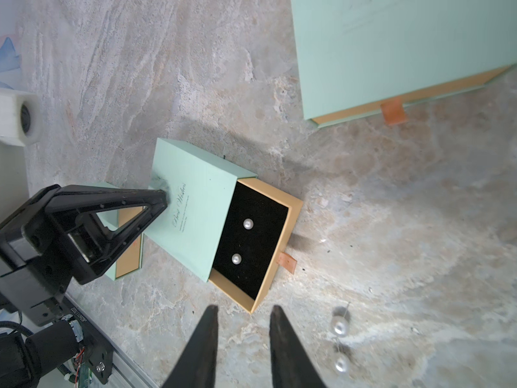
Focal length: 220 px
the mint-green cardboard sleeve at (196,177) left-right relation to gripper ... left
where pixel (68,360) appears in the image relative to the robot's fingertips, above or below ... below
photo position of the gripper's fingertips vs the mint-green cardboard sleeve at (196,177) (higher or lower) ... lower
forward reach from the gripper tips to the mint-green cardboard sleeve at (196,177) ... 4.2 in
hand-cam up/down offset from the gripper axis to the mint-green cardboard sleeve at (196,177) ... 0.7 in up
